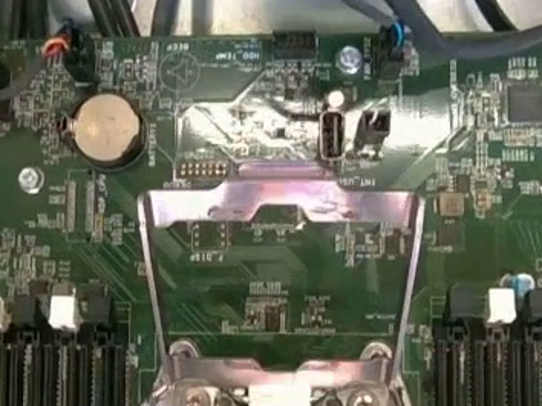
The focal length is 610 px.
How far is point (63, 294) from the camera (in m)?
0.176
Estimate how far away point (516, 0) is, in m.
0.192
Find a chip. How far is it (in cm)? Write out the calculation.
Position in the image: (524, 97)
Edges: (526, 83), (526, 123)
Span in the image = 123 - 83 = 40 px
Real span ≈ 1.2 cm
Depth = focal length · real span / span in the image = 610 · 1.2 / 40 = 18.3 cm
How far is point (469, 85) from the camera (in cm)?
17.7
